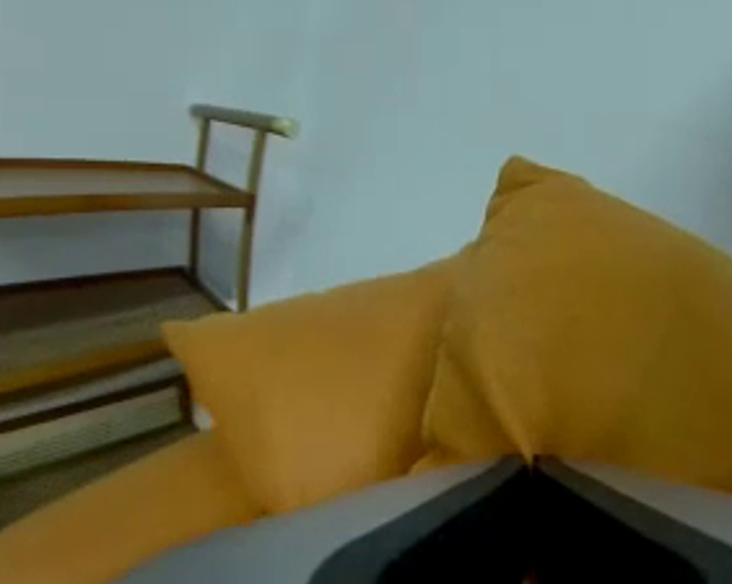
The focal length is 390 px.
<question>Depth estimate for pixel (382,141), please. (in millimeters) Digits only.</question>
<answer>700</answer>
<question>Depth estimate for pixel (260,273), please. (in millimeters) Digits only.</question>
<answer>996</answer>
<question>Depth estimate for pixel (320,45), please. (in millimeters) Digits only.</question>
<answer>773</answer>
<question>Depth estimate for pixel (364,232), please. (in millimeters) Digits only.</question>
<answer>760</answer>
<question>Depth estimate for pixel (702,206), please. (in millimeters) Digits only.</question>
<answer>364</answer>
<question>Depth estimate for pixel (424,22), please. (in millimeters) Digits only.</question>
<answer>604</answer>
